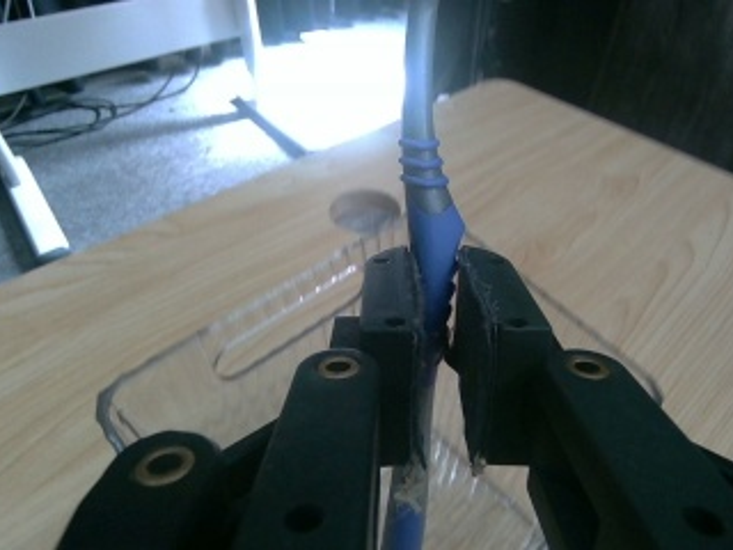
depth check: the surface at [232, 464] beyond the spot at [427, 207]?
no
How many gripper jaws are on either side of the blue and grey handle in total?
Two jaws.
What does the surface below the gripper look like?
It is a light tabletop with a wood-grain pattern.
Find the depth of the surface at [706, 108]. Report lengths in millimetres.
1110 millimeters
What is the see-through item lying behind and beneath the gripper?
It is a clear plastic tray or container.
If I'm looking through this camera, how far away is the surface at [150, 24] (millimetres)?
1264 millimeters
